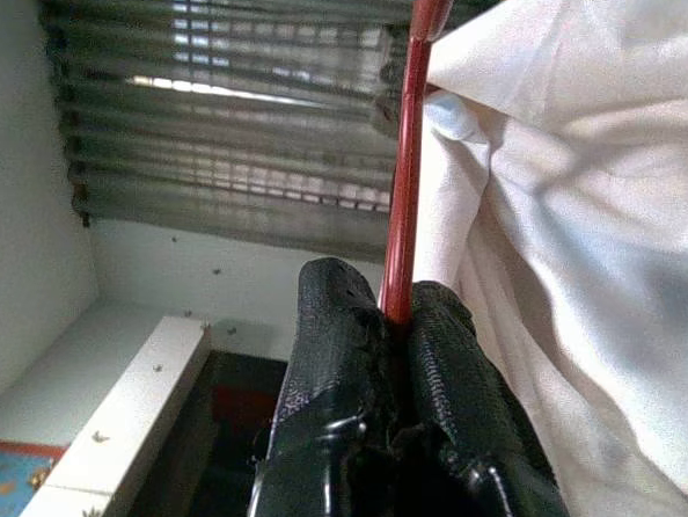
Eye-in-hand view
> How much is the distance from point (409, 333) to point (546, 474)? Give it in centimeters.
Roughly 3 centimeters in a straight line.
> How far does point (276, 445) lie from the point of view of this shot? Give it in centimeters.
Approximately 6 centimeters.
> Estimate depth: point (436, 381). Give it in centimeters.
Close to 6 centimeters.
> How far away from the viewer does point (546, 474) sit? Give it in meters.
It's 0.06 meters away.
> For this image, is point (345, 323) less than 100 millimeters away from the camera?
yes
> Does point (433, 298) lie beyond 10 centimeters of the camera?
no
